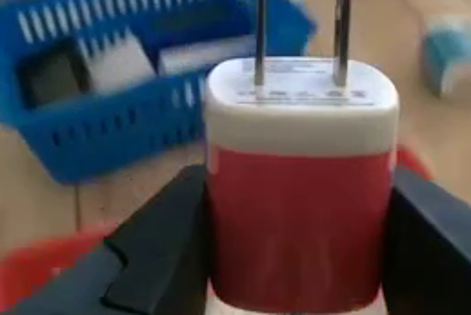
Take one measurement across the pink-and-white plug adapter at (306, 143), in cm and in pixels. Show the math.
Actual span ~ 2.9 cm
Endpoints: (208, 143), (395, 143)
Span in pixels = 395 - 208 = 187 px
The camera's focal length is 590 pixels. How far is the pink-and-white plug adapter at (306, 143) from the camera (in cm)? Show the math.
Distance = focal length * actual span / span in pixels = 590 * 2.9 / 187 = 9.1 cm
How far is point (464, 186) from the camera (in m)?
0.284
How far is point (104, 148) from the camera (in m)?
0.282
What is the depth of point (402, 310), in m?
0.089
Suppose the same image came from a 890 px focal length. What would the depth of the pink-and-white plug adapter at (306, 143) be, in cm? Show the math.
Distance = focal length * actual span / span in pixels = 890 * 2.9 / 187 = 13.8 cm
